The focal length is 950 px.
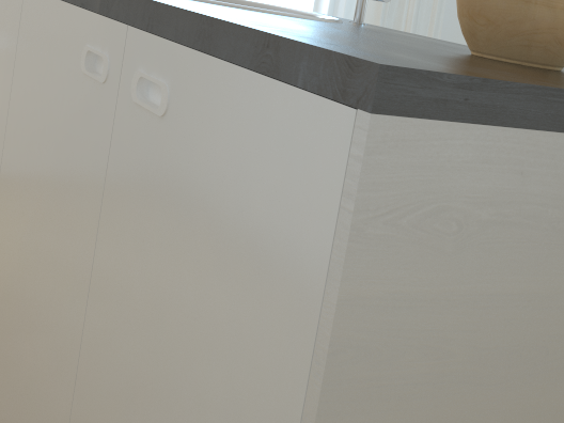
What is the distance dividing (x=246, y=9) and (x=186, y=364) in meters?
0.60

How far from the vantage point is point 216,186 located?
38.8 inches

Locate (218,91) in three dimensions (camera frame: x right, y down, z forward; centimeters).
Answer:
(-7, -13, 99)

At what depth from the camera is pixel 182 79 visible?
108 cm

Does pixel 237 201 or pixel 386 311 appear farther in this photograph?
pixel 237 201

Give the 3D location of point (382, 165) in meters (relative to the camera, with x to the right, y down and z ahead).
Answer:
(0.08, -0.04, 0.76)

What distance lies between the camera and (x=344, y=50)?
2.69 feet

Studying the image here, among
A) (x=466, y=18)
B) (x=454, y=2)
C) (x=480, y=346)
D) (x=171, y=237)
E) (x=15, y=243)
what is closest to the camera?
(x=480, y=346)

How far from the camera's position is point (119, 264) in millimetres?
1231

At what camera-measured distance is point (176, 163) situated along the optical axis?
42.5 inches

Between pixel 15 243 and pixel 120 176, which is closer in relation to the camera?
pixel 120 176

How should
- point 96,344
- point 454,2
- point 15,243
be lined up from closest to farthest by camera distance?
point 96,344 < point 15,243 < point 454,2

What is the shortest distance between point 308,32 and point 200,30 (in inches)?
4.7

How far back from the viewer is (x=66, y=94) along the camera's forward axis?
1.48 metres

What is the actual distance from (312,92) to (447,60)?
0.67ft

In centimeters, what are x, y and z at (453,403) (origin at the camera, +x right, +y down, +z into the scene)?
(16, 17, 87)

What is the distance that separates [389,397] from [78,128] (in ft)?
2.48

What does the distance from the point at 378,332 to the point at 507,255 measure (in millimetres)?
144

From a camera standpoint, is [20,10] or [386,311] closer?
[386,311]

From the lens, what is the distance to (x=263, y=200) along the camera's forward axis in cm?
89

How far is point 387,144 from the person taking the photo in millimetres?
754

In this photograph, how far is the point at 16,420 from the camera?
1.63 m

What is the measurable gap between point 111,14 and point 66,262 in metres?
0.38
